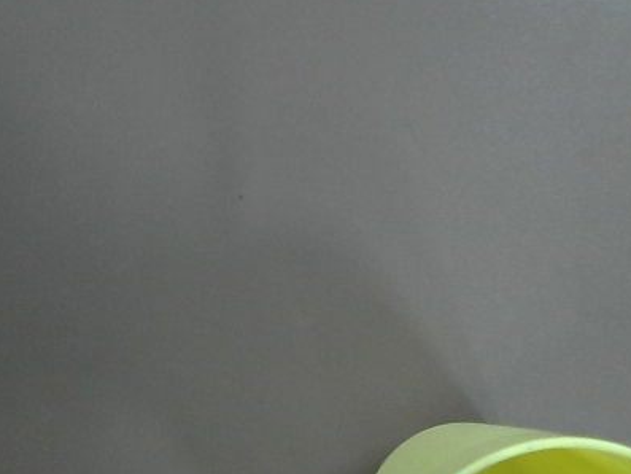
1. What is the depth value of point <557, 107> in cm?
24.3
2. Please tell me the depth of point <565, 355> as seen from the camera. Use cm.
23.8
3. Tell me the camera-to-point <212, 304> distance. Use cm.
22.7
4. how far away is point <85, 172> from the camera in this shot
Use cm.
22.5
